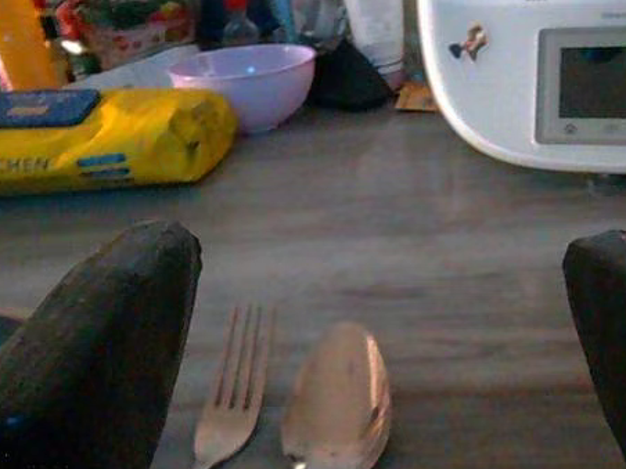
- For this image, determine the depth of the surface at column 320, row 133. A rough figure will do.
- The distance from the camera to the surface at column 320, row 133 is 51 centimeters.
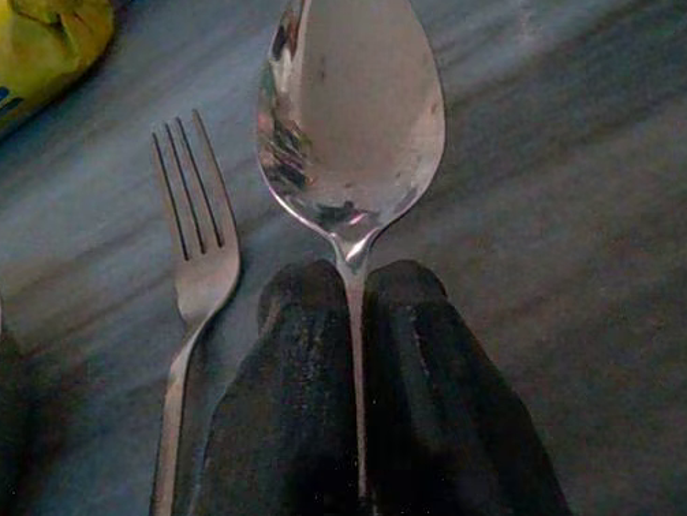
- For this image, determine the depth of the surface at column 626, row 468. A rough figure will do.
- The distance from the camera to the surface at column 626, row 468 is 8 centimeters.
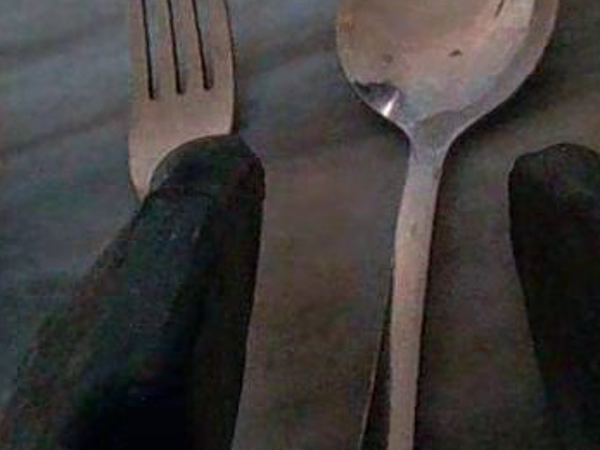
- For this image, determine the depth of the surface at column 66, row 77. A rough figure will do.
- The distance from the camera to the surface at column 66, row 77 is 16 centimeters.
